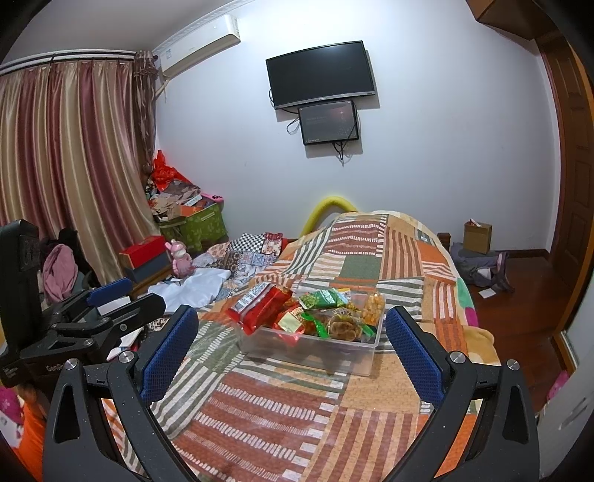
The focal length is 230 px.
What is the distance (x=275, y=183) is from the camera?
178.5cm

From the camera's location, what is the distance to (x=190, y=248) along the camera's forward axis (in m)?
1.71

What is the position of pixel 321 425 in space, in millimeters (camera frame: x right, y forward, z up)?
(42, 241, -245)

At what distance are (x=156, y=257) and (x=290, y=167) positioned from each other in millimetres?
1151

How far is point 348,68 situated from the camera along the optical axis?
3.838ft

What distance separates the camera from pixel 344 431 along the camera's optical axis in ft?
0.74

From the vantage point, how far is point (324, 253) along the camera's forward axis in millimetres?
714

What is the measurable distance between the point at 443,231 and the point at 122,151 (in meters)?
2.72

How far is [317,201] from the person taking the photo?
5.713ft

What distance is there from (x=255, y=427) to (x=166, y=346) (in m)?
0.28

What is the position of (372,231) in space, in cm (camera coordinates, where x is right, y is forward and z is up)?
(27.7, 74.2, 5.0)

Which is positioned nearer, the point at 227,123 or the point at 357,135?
the point at 357,135

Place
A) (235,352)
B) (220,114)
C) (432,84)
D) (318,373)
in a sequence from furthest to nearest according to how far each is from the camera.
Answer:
(220,114) > (432,84) > (235,352) > (318,373)

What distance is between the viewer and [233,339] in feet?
1.49

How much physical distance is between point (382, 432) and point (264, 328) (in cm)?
25.5

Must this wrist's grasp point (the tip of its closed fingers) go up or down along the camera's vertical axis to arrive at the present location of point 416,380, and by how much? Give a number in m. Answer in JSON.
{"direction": "down", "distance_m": 0.020}

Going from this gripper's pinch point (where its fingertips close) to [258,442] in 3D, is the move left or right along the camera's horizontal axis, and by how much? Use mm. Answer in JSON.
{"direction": "left", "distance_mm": 45}

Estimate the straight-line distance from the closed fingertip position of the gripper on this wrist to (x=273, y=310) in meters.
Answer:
0.27

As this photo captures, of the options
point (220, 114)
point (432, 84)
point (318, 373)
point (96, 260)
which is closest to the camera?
point (318, 373)

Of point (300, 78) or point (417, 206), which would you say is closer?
point (300, 78)

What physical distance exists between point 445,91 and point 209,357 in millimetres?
1920

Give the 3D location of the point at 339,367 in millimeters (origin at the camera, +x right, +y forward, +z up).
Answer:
(78, 327, -195)

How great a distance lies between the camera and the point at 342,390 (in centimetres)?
29.8

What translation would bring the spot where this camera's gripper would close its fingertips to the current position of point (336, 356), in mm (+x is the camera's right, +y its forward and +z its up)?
(71, 191, -133)

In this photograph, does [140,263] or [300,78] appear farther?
[300,78]

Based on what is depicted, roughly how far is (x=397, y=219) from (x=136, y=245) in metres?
1.38

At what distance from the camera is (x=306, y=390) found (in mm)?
311
